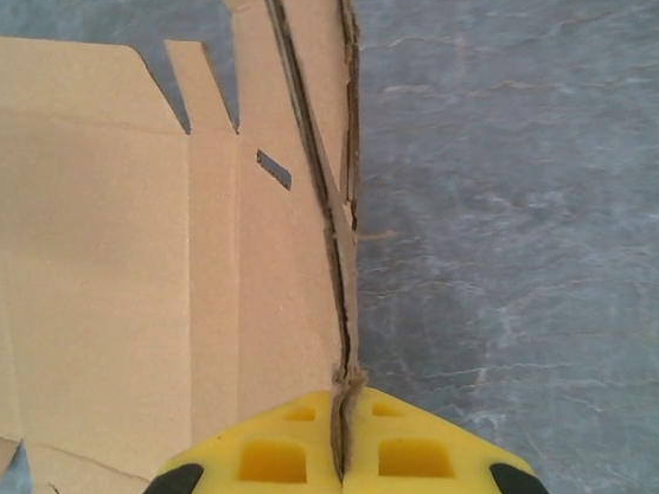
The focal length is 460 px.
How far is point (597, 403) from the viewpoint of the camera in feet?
0.978

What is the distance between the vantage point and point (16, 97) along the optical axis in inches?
11.89

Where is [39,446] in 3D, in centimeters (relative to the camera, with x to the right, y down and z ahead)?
(-22.5, 15.5, 36.8)

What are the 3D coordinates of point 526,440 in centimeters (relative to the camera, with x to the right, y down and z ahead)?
(13.2, 12.9, 30.6)

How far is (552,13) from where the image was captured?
0.326m

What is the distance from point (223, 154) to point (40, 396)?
24.4 cm

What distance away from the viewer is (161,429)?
1.063 ft

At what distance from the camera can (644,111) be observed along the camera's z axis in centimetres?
30.6

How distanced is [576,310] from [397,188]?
14.9 cm

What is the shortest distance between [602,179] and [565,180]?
0.024m

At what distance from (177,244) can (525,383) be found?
0.247m

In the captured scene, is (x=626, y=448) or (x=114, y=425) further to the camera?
(x=114, y=425)

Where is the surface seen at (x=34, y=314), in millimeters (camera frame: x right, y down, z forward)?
(-215, 49, 343)

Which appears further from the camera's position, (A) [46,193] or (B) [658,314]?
(A) [46,193]

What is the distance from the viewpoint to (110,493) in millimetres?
350

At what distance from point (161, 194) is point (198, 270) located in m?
0.052

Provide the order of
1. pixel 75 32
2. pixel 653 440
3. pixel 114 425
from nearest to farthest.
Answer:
pixel 653 440 < pixel 114 425 < pixel 75 32

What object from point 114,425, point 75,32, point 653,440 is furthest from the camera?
point 75,32

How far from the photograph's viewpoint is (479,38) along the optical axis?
33.7 centimetres

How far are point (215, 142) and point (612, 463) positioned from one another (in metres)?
0.321

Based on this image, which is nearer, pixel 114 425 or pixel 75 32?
pixel 114 425

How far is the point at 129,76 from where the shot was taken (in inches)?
10.80

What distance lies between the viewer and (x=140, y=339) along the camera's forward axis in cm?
31.7
